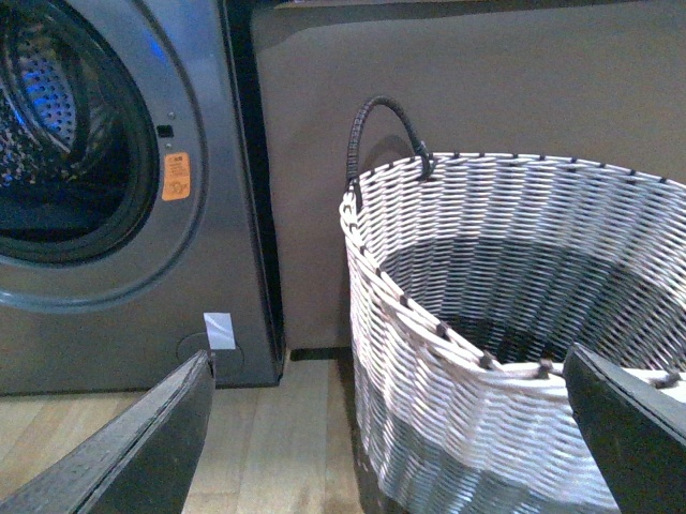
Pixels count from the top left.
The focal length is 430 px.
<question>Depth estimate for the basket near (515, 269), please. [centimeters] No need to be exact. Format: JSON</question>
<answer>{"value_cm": 61}</answer>
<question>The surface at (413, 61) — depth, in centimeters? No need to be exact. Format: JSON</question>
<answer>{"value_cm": 47}</answer>
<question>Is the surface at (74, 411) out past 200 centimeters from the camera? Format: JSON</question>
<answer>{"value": false}</answer>
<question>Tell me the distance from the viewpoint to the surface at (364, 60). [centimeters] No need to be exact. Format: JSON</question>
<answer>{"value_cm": 48}</answer>
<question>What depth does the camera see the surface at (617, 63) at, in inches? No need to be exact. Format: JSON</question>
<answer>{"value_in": 19}</answer>
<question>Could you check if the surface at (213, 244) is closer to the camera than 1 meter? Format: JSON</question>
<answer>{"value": true}</answer>
